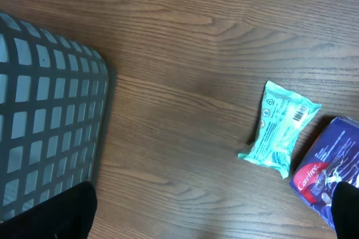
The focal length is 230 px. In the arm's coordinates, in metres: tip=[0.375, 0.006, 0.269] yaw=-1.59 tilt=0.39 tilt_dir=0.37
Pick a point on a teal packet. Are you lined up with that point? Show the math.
Teal packet: pixel (279, 131)
Spot straight below the gripper: (235, 120)
Offset right in the image ≈ 0.066 m
Offset up in the image ≈ -0.011 m
Image right, in the arm's axes = (cos(yaw), sin(yaw)) = (cos(-1.59), sin(-1.59)) = (-0.019, -1.000)
Image up, in the arm's axes = (-sin(yaw), cos(yaw)) = (1.000, -0.019)
Move = offset right × image right + offset up × image up = 0.066 × (-0.019, -1.000) + (-0.011) × (1.000, -0.019) = (-0.012, -0.066) m
Target = tip + move = (0.375, 0.006) + (-0.012, -0.066) = (0.363, -0.060) m
Length of the move = √((-0.012)² + (-0.066)²) = 0.067 m
Lined up (within 0.02 m)? 0.067 ≥ 0.02, so no
